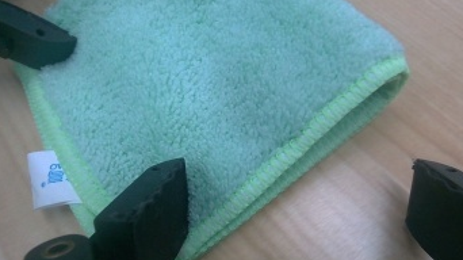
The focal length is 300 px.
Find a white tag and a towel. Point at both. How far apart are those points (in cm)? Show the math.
White tag: at (53, 190), depth ~ 9.8 cm
Towel: at (232, 83), depth ~ 9.5 cm
Difference in the image plane ~ 7.0 cm
Depth difference = 9.8 - 9.5 = 0.3 cm
Total distance = sqrt(difference in the image plane**2 + depth difference**2) = sqrt(7.0**2 + 0.3**2) = 7.0 cm
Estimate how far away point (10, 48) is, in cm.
11.5
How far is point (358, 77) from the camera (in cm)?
8.4
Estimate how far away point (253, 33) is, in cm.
9.7
